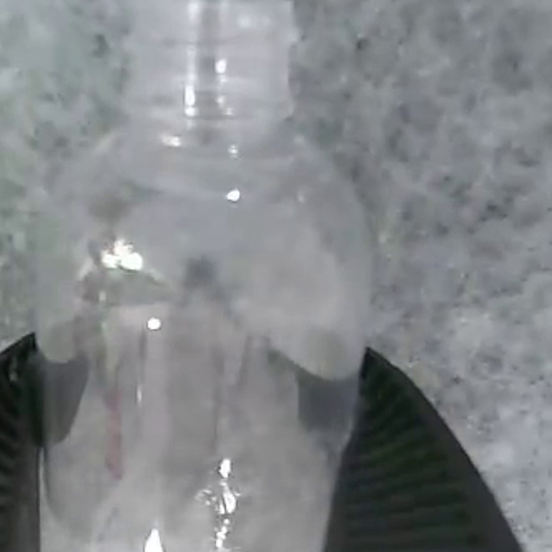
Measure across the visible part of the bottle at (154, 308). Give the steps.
Physical size ≈ 5.4 cm
Endpoints: (37, 308), (366, 308)
Size in pixels = 366 − 37 = 329 px
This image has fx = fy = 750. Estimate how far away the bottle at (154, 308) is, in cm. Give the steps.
Distance = focal length × physical size ÷ size in pixels = 750 × 5.4 ÷ 329 = 12.3 cm
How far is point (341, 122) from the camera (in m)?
0.12
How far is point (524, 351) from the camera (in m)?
0.14
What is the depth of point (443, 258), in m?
0.13
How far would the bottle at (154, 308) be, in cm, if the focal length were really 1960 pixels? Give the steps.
Distance = focal length × physical size ÷ size in pixels = 1960 × 5.4 ÷ 329 = 32.2 cm
